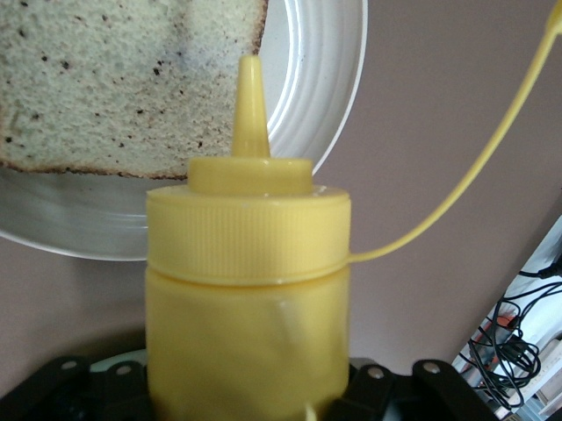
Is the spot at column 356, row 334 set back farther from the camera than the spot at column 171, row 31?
Yes.
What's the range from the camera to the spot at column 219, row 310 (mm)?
72 mm.
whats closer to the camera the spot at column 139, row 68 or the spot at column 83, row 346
The spot at column 139, row 68.
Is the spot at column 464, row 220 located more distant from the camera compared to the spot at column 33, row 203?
Yes.
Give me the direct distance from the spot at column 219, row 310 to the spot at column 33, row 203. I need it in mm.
138 mm.
